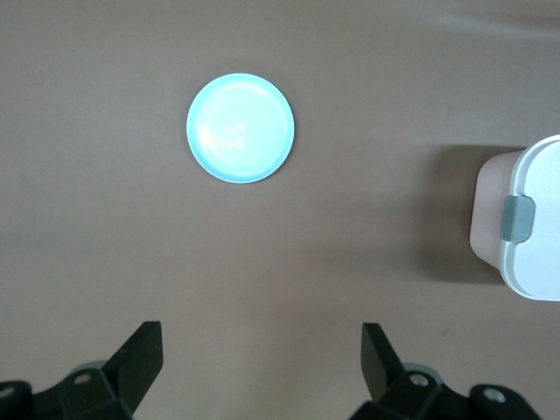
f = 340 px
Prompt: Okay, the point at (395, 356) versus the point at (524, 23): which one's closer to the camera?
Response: the point at (395, 356)

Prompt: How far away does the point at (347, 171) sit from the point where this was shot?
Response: about 24.1 inches

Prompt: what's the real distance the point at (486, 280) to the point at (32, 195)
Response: about 33.9 inches

